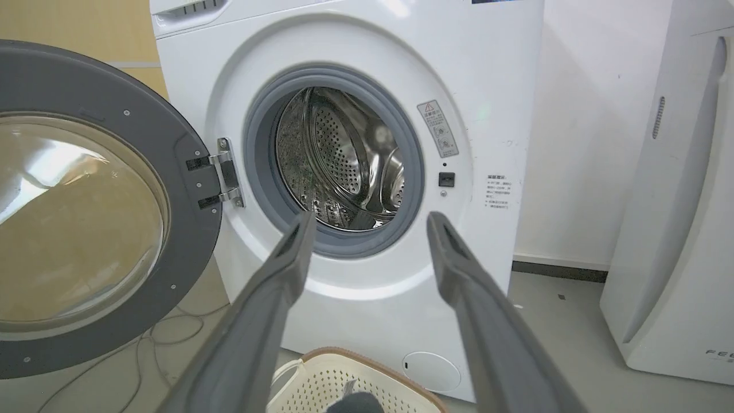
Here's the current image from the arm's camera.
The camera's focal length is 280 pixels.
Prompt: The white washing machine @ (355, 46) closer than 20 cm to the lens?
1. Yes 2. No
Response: 2. No

